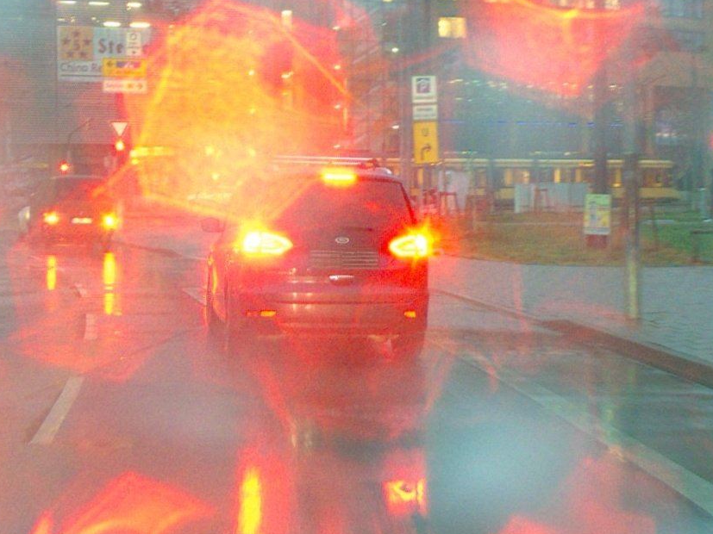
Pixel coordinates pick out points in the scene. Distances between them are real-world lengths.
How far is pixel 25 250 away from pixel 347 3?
84.4 ft

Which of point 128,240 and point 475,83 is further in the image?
point 128,240

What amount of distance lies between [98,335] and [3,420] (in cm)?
4422

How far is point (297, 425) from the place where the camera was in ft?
38.9

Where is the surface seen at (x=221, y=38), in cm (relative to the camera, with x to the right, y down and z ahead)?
(-512, -830, 5305)

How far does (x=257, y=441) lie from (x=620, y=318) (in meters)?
5.32

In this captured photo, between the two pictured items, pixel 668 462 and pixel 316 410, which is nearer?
pixel 668 462

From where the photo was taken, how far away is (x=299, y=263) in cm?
1193

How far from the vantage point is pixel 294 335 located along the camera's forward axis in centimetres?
1204

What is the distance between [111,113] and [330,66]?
23964 mm

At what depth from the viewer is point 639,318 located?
51.1 ft

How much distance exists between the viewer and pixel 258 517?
1180 centimetres

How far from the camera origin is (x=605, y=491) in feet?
23.8

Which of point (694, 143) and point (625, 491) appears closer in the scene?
point (625, 491)

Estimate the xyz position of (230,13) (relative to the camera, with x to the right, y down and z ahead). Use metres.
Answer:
(-4.76, -9.19, 53.01)

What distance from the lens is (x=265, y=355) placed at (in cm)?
1188

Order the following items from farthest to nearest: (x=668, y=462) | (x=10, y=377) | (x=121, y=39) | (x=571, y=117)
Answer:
(x=121, y=39) > (x=571, y=117) > (x=10, y=377) > (x=668, y=462)

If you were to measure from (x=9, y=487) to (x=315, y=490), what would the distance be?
477 cm

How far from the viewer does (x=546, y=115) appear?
99.7ft

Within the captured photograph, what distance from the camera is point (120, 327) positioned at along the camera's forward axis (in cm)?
5324

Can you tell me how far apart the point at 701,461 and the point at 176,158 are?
46.3 meters

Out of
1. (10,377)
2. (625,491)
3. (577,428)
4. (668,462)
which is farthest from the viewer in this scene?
(10,377)

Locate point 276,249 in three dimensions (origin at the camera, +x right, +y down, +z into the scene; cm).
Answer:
(-67, -15, 1184)
